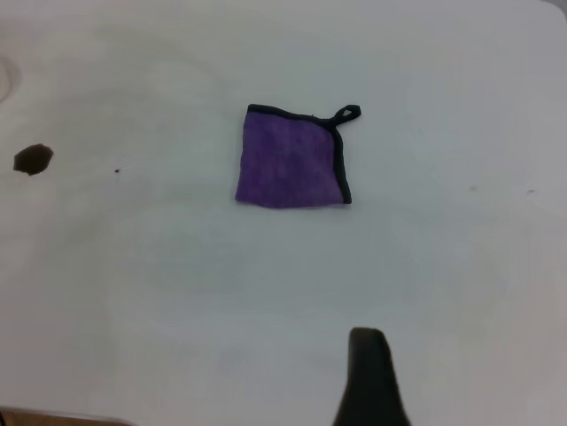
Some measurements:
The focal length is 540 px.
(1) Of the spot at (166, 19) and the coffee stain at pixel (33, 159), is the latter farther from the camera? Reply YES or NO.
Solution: NO
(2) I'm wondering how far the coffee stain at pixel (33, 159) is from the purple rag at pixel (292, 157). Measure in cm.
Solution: 27.4 cm
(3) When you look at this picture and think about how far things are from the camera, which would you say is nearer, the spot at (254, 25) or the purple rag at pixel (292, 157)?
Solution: the purple rag at pixel (292, 157)
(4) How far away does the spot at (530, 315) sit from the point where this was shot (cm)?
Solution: 48.9 cm
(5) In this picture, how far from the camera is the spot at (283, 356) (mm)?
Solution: 469 mm
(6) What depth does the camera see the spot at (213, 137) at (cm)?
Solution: 59.1 cm
